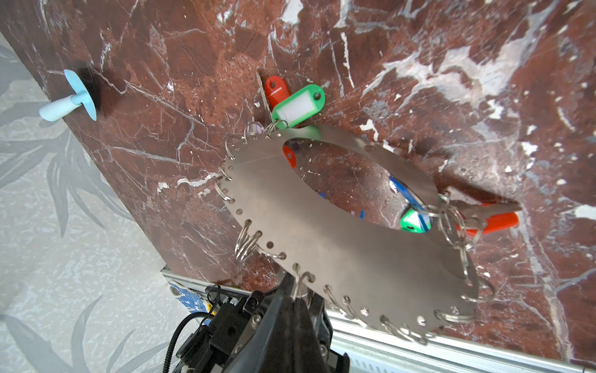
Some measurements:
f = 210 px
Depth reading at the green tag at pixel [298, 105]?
~170 millimetres
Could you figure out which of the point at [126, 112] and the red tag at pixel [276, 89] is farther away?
the point at [126, 112]
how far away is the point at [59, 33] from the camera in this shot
~303 millimetres
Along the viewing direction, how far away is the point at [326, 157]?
~201 millimetres
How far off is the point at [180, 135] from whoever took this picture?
~286 millimetres
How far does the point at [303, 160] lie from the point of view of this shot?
~215 millimetres
